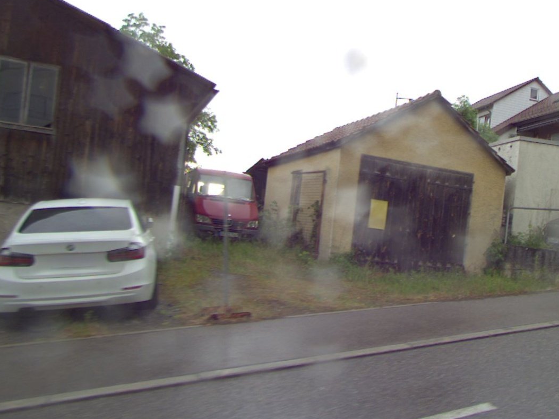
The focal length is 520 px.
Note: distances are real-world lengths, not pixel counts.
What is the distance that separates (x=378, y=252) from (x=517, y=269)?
334 centimetres

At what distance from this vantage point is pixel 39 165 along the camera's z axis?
10.3 m

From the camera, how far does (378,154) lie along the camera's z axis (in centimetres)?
1175

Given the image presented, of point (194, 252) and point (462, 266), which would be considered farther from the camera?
point (462, 266)

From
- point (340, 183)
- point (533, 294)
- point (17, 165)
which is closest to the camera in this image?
point (533, 294)

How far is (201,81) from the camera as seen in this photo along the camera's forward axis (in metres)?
11.1

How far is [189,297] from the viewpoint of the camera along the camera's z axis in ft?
24.7

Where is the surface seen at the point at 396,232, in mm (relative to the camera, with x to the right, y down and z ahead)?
(2719, 519, 11889)

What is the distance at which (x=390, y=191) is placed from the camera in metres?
11.8

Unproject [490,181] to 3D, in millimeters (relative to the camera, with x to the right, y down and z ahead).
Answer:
(5279, -686, 12613)

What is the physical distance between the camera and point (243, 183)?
53.3ft

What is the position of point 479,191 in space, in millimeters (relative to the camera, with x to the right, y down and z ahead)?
(4956, -433, 12509)

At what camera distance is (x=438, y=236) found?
12194 mm

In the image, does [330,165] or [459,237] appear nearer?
[330,165]

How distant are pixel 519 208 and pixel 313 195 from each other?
535cm

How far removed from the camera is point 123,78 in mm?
10743

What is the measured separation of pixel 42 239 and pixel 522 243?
1031cm

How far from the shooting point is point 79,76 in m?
10.5

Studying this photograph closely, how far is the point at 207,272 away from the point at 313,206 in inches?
133

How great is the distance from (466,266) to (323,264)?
3961 mm

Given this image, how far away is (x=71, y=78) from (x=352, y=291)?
6.65 meters

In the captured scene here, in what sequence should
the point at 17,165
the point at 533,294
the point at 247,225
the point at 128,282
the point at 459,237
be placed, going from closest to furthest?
the point at 128,282
the point at 533,294
the point at 17,165
the point at 459,237
the point at 247,225

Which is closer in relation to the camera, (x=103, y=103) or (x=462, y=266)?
(x=103, y=103)
